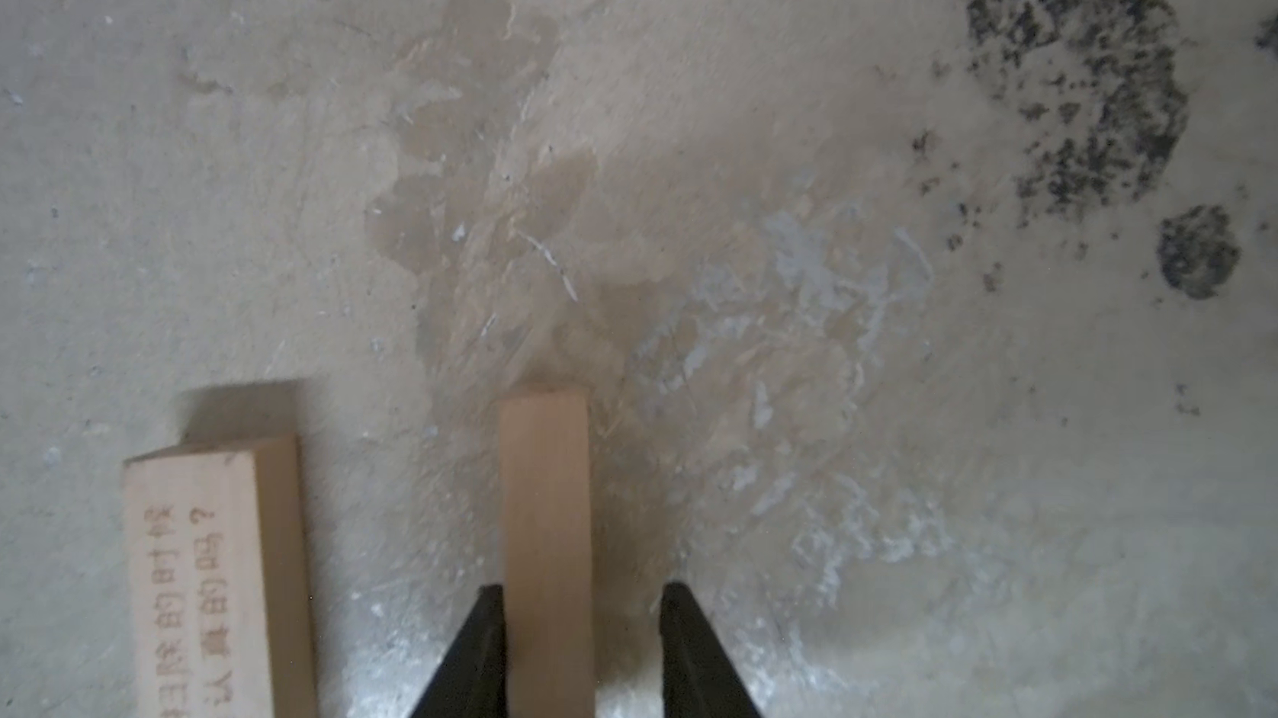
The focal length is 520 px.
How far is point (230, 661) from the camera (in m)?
0.092
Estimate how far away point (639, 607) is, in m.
0.108
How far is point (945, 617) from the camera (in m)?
0.110
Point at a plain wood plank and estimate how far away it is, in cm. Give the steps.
Location: (549, 581)
Edges: (504, 587), (591, 585)
Span in the image = sqrt((591 - 504)^2 + (587 - 585)^2) = 87 px
Actual span: about 1.5 cm
Depth = focal length * actual span / span in the image = 520 * 1.5 / 87 = 9.0 cm
